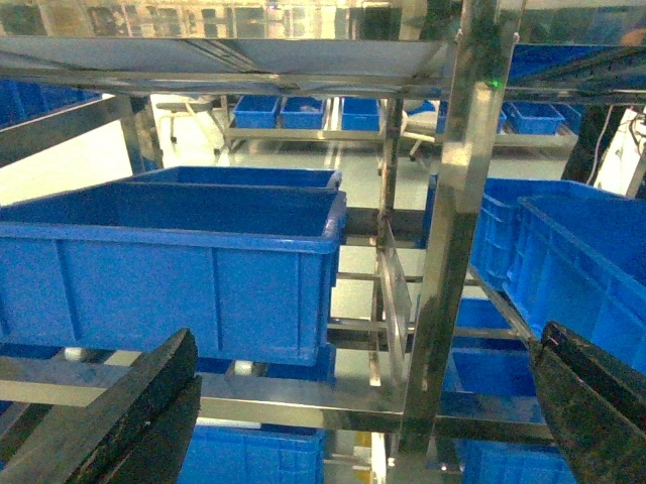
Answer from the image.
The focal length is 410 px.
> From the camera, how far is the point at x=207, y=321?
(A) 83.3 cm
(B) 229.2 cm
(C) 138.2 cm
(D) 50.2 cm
D
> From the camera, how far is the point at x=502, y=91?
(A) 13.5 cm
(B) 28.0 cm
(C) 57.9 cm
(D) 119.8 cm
B
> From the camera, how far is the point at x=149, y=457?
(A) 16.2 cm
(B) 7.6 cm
B
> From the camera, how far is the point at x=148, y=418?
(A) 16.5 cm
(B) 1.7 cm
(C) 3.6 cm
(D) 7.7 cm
D
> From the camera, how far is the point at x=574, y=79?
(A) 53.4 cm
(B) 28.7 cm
A
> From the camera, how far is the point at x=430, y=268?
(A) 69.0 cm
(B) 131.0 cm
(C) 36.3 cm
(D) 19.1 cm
C
